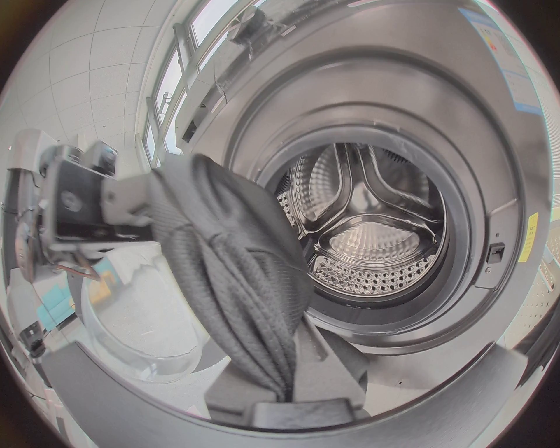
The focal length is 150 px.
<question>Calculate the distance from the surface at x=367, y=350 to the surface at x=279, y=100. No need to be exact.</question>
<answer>approximately 43 cm</answer>
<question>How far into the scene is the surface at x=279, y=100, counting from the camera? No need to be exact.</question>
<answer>approximately 14 cm</answer>
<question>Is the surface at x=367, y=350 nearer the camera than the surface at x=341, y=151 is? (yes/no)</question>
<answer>yes</answer>
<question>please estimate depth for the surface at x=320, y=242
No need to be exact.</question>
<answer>approximately 56 cm</answer>
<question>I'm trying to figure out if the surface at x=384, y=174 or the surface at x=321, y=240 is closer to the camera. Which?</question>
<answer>the surface at x=384, y=174</answer>
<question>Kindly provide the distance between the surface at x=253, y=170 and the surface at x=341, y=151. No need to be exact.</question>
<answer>approximately 31 cm</answer>
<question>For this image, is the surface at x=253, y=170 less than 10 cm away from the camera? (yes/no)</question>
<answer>no</answer>
